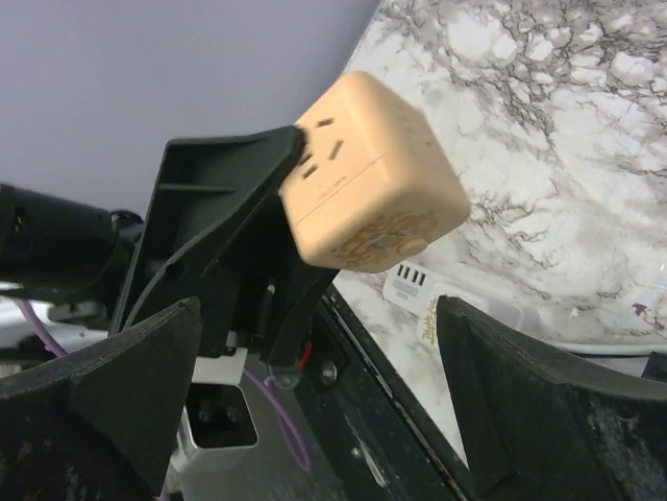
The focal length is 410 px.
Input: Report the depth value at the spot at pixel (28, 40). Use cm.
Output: 49.0 cm
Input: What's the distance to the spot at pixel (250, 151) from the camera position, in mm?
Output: 172 mm
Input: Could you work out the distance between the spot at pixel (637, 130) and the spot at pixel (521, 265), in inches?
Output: 5.7 in
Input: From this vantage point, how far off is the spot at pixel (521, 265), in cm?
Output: 38.4 cm
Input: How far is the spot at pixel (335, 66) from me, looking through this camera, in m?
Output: 0.691 m
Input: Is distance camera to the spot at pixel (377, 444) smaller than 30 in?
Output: yes
